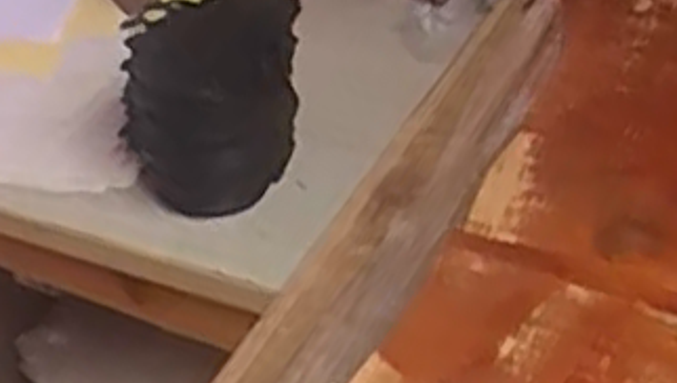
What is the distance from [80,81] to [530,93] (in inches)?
18.83

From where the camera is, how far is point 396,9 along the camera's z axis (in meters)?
1.111

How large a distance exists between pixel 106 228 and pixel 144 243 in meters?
0.033

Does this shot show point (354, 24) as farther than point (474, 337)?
Yes

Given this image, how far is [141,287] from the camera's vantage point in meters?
0.939

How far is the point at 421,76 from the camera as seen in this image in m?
1.044

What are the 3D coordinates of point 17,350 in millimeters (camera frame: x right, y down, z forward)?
(-380, 188, 1429)

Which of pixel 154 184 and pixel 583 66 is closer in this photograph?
pixel 583 66

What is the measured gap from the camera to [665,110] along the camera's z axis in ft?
2.076

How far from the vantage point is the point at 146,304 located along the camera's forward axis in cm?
94.9

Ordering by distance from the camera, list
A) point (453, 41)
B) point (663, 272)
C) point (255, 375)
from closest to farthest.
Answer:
point (255, 375), point (663, 272), point (453, 41)

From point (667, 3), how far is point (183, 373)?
778 mm

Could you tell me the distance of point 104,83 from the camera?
995 mm

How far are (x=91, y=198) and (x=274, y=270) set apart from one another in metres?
0.160

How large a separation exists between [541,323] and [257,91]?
1.182 feet

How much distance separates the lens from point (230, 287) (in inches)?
32.43

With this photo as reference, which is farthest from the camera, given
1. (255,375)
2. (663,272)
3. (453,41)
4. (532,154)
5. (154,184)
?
(453,41)

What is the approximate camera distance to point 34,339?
142.4cm

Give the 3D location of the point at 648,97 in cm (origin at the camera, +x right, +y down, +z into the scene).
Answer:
(16.0, -4.8, 64.8)

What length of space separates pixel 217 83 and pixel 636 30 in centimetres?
26.3

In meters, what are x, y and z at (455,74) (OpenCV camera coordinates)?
(0.061, -0.061, 0.653)

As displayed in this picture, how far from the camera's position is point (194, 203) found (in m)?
0.895

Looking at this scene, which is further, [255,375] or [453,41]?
[453,41]
